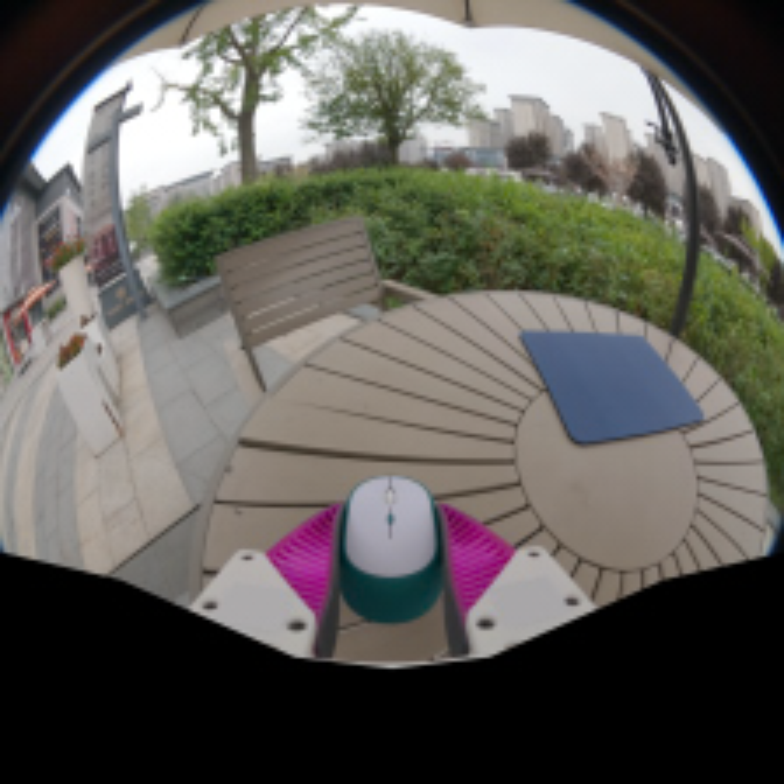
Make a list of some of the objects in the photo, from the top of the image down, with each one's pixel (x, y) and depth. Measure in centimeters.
1. brown slatted chair: [278, 285], 77.3 cm
2. blue mouse pad: [600, 386], 30.0 cm

